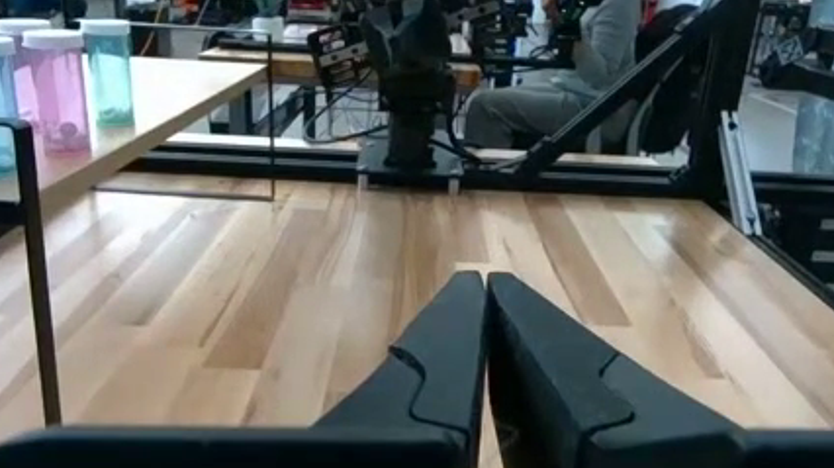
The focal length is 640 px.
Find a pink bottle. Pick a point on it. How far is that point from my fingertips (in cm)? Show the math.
Where the fingertips would meet: at (495, 303), depth ≈ 11.0 cm
Pink bottle: at (51, 47), depth ≈ 30.8 cm
Ahead = object depth - fingertip depth = 30.8 - 11.0 = 19.8 cm
Right of the fingertips ≈ -19.9 cm
Down from the fingertips ≈ -9.0 cm
Total distance = sqrt(ahead^2 + right^2 + down^2) = sqrt(19.8^2 + (-19.9)^2 + (-9.0)^2) = 29.5 cm
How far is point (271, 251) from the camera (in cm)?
56.8
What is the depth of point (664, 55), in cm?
71.1
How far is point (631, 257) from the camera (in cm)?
59.9
